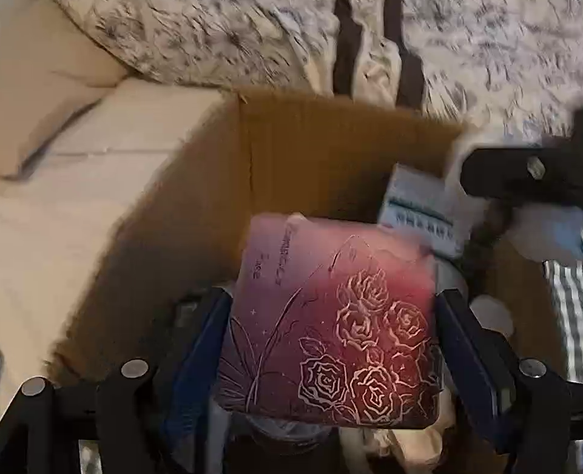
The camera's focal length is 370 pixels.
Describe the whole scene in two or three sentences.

A dark gripper holds a shiny dark red object with a floral design over an open cardboard box. Inside the box are several other items, including a white box with printing on it and some pale or clear objects that are hard to make out. Around the box are cream-coloured and patterned fabrics.

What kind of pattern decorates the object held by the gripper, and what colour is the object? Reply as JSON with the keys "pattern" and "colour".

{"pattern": "floral", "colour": "dark red"}

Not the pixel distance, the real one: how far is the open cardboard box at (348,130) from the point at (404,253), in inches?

7.4 in

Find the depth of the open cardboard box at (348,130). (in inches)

11.1 in

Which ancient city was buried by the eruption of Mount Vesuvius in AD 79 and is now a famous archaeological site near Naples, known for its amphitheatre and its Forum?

Pompeii

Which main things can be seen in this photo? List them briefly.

Gripper, dark red object, cardboard box, white printed box, patterned fabric

